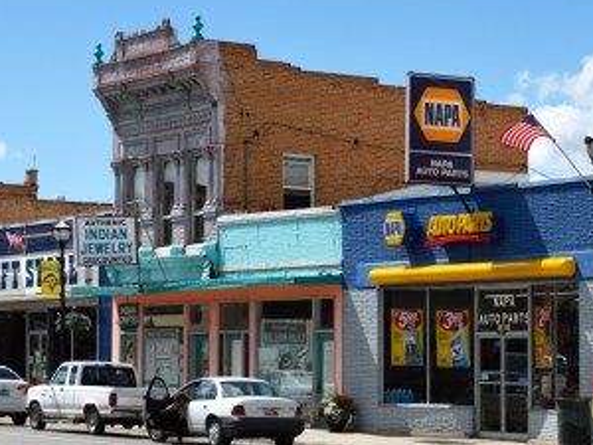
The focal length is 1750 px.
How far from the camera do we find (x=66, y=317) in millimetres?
47940

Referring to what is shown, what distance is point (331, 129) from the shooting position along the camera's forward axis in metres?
47.8

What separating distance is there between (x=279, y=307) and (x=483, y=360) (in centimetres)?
700

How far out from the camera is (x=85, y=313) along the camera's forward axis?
48.9m

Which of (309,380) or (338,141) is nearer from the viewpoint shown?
(309,380)

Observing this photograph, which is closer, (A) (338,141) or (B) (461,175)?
(B) (461,175)

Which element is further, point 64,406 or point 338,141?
point 338,141

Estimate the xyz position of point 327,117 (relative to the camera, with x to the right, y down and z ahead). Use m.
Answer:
(0.83, -2.85, 47.71)

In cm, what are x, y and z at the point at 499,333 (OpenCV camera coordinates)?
(408, 223, 3558)

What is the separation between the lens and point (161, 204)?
4681 cm

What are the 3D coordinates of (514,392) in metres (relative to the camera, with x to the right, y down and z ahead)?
(4.33, 3.36, 35.05)

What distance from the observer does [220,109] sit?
45.0 meters

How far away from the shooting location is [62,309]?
4423cm

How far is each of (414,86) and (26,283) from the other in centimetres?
1924

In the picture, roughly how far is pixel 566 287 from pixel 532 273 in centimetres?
69

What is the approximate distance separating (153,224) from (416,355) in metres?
11.6

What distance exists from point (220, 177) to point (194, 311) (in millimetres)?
3463

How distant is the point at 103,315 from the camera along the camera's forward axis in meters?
48.0

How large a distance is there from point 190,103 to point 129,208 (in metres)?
3.85

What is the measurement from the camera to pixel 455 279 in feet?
118

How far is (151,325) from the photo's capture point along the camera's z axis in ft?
152
